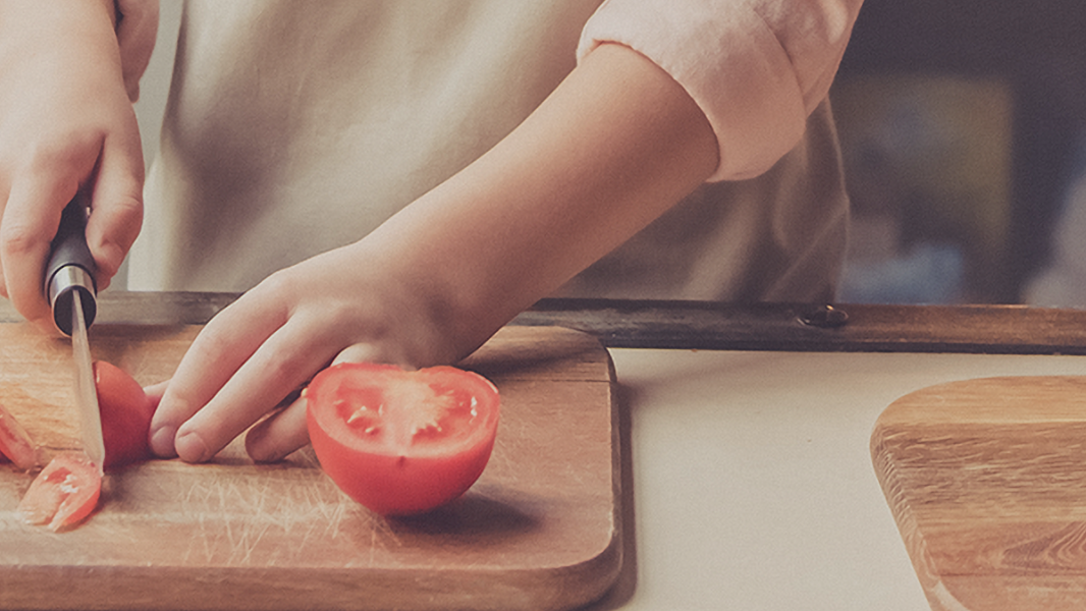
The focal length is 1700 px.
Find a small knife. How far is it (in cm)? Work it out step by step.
Location: (76, 314)
Endpoints: (70, 199), (100, 473)
Span in pixels = √((100 - 70)² + (473 - 199)²) = 276 px
Actual span ≈ 9.7 cm
Distance = focal length · actual span / span in pixels = 1700 · 9.7 / 276 = 59.7 cm
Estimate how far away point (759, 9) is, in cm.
66.1
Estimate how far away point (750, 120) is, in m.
0.67
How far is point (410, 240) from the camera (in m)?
0.63
